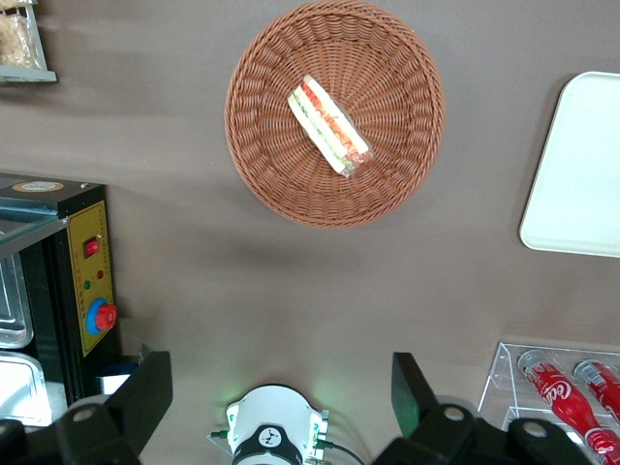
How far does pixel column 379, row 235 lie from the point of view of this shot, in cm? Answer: 61.7 centimetres
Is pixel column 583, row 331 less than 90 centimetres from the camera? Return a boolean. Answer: True
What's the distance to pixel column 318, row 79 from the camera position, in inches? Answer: 20.5 inches
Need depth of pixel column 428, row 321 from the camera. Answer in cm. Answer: 67.1 centimetres
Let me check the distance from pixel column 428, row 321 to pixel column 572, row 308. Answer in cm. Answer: 24.9 centimetres
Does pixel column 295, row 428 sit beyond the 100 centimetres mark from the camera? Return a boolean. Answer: False
